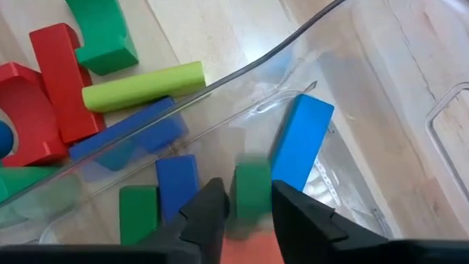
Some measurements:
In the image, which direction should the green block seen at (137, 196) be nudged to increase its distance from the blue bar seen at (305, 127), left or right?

Left

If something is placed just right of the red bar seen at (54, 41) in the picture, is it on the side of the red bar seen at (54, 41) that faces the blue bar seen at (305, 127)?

Yes

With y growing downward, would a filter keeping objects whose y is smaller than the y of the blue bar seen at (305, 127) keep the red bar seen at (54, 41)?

Yes

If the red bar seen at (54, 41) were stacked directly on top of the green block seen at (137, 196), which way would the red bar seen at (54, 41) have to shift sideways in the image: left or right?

Right

